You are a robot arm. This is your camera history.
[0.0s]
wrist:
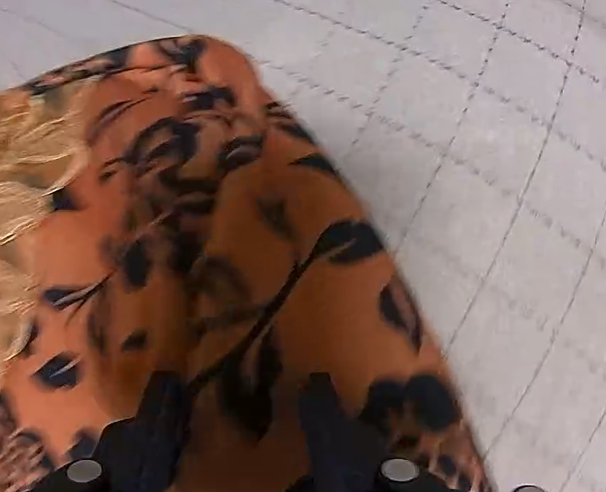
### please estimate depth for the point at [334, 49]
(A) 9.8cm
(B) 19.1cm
B

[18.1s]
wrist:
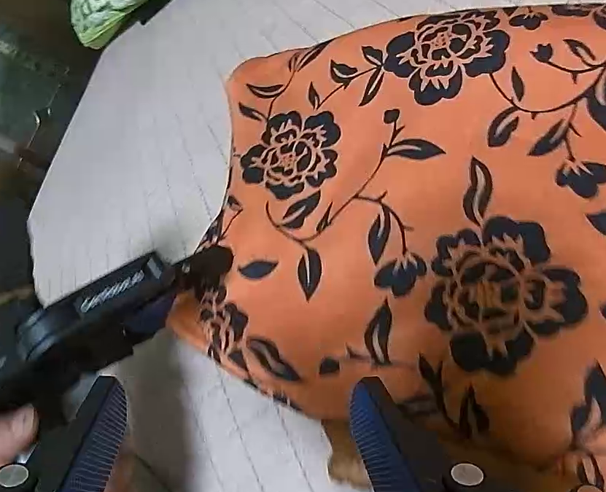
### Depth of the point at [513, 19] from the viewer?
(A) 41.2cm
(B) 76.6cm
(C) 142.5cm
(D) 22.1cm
D

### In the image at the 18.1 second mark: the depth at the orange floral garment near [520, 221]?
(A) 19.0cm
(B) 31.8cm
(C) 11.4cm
A

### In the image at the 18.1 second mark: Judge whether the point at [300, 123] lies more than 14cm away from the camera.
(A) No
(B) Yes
B

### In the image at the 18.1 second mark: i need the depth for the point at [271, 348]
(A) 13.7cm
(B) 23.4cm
B

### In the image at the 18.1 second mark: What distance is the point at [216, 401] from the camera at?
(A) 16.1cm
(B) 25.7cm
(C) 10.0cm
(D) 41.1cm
B

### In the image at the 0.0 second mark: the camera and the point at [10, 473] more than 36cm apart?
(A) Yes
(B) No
B

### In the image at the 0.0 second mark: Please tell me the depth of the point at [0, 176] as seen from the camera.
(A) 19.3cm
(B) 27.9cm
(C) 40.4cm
A

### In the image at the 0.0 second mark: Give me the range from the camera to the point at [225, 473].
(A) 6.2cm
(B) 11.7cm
B

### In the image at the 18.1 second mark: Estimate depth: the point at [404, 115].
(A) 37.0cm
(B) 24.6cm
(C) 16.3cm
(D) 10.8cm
B

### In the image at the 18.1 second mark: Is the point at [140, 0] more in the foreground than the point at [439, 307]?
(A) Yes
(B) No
B

